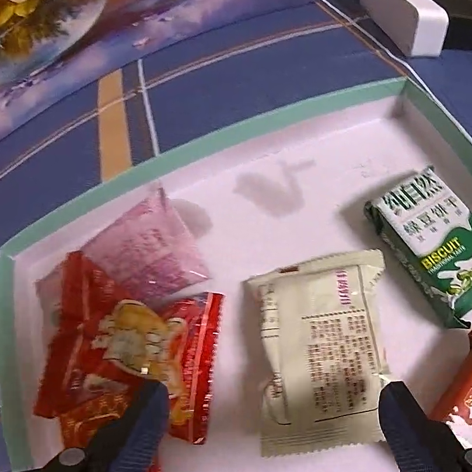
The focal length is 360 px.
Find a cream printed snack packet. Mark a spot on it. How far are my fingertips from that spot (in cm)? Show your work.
Where the fingertips would meet: pixel (272, 386), depth ≈ 12.9 cm
Cream printed snack packet: pixel (316, 344), depth ≈ 14.2 cm
Forward = object depth − fingertip depth = 14.2 − 12.9 = 1.3 cm
Right of the fingertips ≈ 1.8 cm
Down from the fingertips ≈ -1.4 cm
Straight-line distance = √(forward² + right² + down²) = √(1.3² + 1.8² + (-1.4)²) = 2.6 cm
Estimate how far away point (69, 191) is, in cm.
23.4
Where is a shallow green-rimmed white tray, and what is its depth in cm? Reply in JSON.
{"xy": [468, 151], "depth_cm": 16.6}
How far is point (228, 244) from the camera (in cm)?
19.2
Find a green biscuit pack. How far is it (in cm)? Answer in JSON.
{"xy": [436, 244], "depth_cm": 14.7}
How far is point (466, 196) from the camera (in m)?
0.177
